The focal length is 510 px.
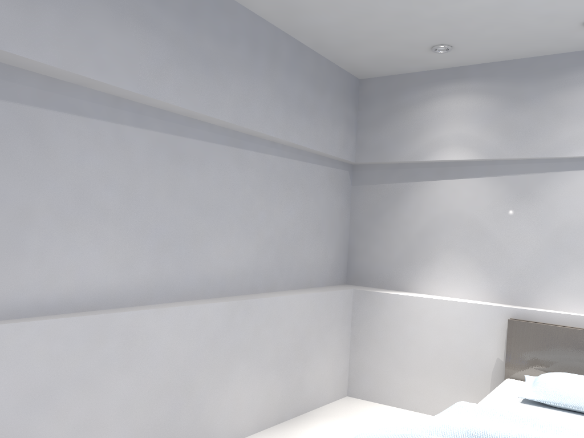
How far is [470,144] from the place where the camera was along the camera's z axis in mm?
3958

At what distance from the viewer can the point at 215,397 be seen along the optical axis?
3074 millimetres

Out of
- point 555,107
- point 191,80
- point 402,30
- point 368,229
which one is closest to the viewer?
point 191,80

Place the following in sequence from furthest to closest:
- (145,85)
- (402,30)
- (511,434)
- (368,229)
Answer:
(368,229) → (402,30) → (145,85) → (511,434)

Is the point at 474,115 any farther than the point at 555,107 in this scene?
Yes

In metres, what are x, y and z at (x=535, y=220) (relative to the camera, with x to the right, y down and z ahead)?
(1.80, 0.01, 3.73)

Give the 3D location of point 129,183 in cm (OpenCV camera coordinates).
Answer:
(-86, -19, 269)

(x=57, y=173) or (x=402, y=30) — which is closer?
(x=57, y=173)

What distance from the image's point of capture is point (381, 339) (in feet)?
13.5

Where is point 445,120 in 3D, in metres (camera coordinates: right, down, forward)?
(1.24, -0.79, 4.08)

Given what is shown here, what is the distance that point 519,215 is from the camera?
3.80m

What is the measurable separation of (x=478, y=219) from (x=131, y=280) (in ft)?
8.74

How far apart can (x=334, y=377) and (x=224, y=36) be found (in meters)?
2.70

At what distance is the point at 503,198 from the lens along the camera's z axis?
152 inches

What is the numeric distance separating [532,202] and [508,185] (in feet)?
0.71

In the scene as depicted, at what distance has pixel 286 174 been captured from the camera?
12.5 ft

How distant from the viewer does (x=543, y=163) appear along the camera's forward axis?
12.2 feet

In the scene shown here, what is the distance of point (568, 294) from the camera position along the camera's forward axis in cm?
359

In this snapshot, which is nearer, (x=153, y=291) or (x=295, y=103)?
(x=153, y=291)

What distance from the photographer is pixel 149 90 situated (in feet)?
8.49

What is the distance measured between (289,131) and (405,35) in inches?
40.6

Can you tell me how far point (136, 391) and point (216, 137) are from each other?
1559 mm

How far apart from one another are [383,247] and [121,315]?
2525 millimetres
